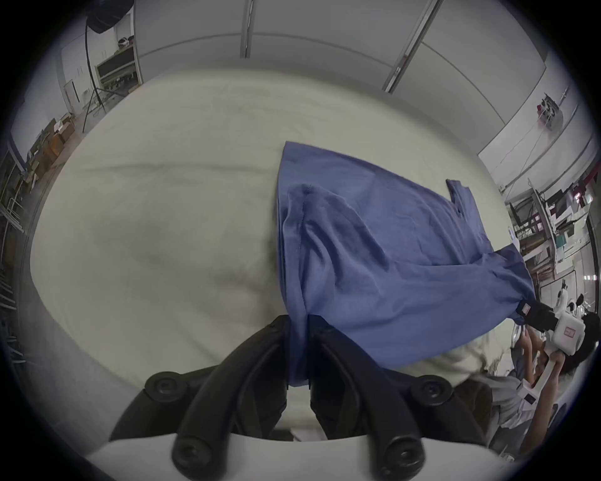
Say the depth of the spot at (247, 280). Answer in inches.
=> It's about 7.7 in away.
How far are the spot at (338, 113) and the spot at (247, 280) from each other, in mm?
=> Close to 438 mm.
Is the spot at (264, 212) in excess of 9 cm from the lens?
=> Yes.
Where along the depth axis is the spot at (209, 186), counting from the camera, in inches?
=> Somewhere near 8.9 in.
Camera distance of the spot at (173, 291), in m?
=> Estimated at 0.170 m.
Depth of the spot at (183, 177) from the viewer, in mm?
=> I'd estimate 221 mm.
